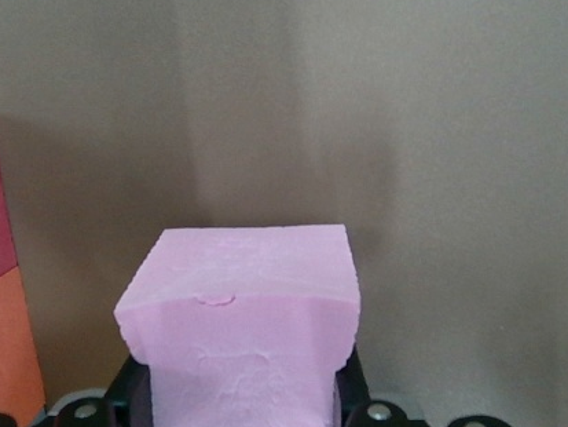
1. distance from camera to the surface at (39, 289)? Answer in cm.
20.6
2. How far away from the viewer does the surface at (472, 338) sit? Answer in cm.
19.9
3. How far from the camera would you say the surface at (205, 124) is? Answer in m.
0.185
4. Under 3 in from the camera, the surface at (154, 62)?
No
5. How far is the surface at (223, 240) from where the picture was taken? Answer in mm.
165
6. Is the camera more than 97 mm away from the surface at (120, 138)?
Yes
